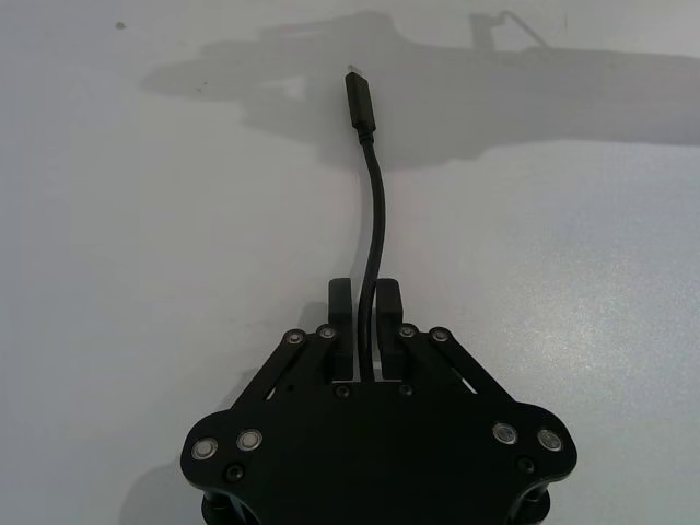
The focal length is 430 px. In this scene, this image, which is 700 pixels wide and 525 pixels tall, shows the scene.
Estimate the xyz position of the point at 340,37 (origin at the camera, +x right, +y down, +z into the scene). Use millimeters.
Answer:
(-5, -132, 249)

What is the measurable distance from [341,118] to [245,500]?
0.612 ft

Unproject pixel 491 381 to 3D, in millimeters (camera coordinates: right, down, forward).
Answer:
(46, 38, 138)

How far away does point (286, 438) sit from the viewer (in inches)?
4.15

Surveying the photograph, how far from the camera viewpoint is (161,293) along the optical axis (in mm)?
192

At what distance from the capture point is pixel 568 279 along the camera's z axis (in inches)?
7.54

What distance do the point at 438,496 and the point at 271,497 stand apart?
36mm

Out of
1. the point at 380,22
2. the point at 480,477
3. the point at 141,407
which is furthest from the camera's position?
the point at 380,22

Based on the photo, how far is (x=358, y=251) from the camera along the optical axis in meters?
0.197

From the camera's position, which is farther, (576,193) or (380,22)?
(380,22)

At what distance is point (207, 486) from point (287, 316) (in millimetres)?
94

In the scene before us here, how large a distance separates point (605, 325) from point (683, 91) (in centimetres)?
15.3

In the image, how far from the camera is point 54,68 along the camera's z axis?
0.237 meters

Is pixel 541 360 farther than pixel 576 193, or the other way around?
pixel 576 193

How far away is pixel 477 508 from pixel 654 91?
252mm

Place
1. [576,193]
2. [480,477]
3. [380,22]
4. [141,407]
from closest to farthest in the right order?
1. [480,477]
2. [141,407]
3. [576,193]
4. [380,22]

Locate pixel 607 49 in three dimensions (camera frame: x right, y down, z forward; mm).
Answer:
(151, -125, 248)

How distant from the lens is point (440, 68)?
24.1 cm

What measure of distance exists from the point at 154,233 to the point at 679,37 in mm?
315

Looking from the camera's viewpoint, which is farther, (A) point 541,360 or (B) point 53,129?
(B) point 53,129

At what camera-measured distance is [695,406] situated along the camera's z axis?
6.71 inches

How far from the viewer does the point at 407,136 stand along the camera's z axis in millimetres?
222

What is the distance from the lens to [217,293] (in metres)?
0.191
